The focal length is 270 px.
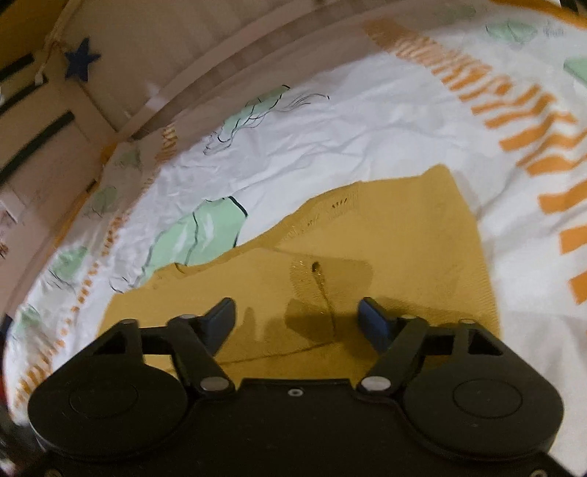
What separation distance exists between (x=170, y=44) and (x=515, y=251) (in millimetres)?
1166

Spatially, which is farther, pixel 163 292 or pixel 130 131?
pixel 130 131

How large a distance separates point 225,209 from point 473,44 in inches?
18.13

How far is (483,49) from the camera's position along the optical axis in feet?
0.854

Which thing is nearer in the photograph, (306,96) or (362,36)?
(306,96)

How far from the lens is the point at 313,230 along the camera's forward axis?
201mm

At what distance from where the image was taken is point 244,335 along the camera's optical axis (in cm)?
17.0

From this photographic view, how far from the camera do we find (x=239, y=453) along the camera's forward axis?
3.7cm

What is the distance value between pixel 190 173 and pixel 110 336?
0.528m

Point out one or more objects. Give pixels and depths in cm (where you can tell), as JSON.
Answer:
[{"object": "garment", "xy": [385, 250], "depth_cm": 15.5}, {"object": "sheet", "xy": [330, 147], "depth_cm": 27.8}, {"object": "blue star", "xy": [81, 59]}]

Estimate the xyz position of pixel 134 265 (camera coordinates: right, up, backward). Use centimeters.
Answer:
(-27.1, -4.0, -39.6)

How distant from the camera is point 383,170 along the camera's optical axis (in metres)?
0.211

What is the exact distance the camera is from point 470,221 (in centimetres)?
13.3

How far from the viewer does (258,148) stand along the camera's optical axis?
1.304ft

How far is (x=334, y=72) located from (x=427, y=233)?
19.30 inches

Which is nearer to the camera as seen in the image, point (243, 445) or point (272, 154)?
point (243, 445)

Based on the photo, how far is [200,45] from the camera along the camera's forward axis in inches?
30.22

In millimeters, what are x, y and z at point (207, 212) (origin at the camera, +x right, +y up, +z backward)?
(-115, 36, -332)
